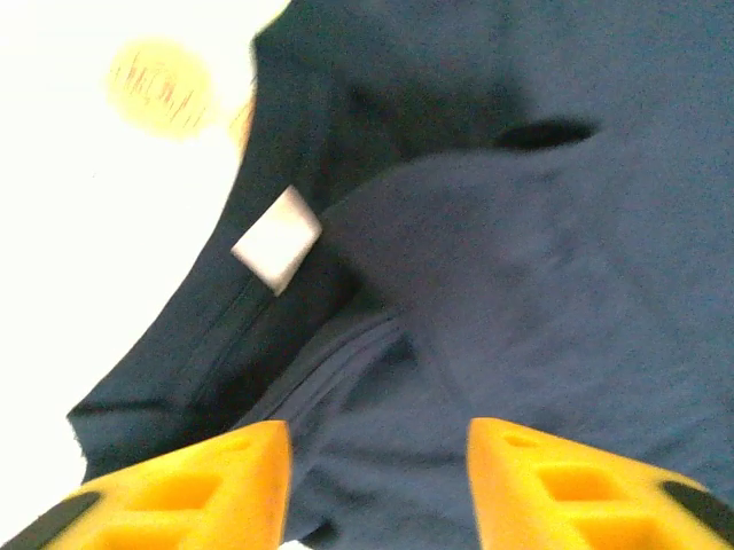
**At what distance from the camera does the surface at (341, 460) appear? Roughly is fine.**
Approximately 0.17 meters.

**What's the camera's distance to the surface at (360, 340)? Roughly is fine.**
It's about 0.16 meters away.

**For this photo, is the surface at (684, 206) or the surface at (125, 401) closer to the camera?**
The surface at (125, 401) is nearer.

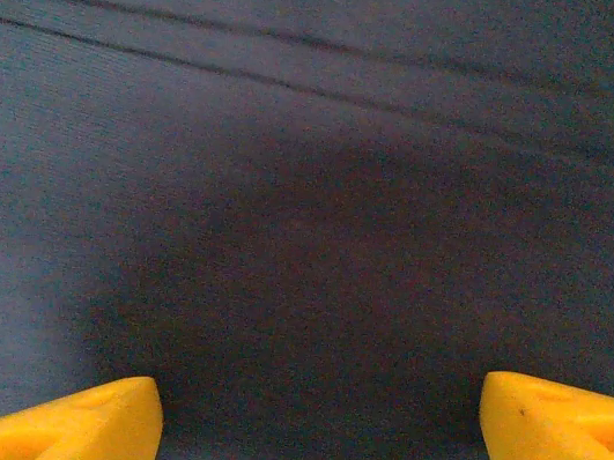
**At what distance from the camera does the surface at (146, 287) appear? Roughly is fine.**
Approximately 0.09 meters.

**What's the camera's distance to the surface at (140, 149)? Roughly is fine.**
It's about 0.09 meters away.

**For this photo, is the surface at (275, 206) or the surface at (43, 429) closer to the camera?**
The surface at (43, 429) is nearer.

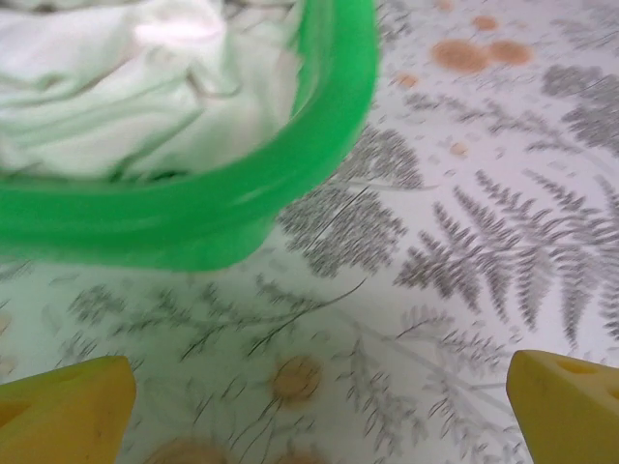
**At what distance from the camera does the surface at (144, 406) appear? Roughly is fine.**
Approximately 0.15 meters.

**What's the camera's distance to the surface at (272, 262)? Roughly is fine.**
It's about 0.18 meters away.

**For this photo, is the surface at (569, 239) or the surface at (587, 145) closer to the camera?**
The surface at (569, 239) is nearer.

